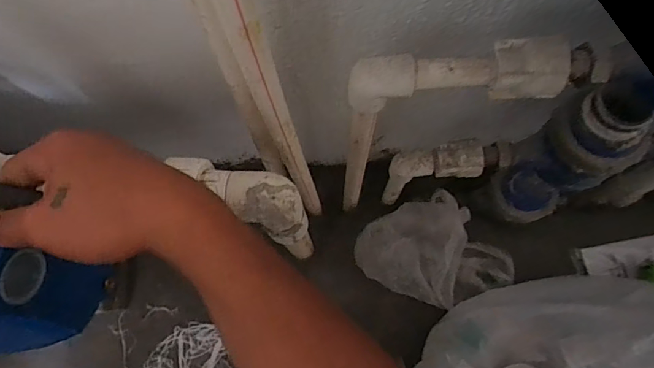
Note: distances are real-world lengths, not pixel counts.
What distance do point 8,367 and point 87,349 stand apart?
0.109m

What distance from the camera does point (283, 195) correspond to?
338mm

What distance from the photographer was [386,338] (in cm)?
65.4

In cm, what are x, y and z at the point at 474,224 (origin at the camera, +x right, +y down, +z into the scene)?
(23.0, 6.3, 67.2)

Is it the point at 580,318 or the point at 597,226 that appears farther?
the point at 597,226

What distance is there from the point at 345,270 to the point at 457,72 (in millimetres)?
439

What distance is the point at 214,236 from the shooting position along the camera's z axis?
241 millimetres

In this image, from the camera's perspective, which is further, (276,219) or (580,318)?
(580,318)

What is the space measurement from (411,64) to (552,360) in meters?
0.434

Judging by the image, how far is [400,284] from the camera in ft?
1.864

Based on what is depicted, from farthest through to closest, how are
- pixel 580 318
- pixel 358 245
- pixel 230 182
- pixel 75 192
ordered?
pixel 358 245, pixel 580 318, pixel 230 182, pixel 75 192

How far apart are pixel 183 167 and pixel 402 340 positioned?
0.453 metres

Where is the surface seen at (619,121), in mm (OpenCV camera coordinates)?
(279, -60, 410)

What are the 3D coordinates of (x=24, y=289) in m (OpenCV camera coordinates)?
(-0.234, 0.082, 0.334)

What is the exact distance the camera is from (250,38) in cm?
22.0

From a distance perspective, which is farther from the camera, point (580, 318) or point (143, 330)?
point (143, 330)

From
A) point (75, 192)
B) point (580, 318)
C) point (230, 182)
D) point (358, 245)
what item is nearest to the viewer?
point (75, 192)

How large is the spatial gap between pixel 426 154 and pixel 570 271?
35.9 centimetres

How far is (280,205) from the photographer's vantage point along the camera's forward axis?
1.105 ft

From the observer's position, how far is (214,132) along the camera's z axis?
61.9 cm

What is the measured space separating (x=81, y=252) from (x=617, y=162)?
1.493 ft

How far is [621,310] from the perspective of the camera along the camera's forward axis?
485mm

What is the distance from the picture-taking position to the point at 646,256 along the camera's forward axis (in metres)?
0.632
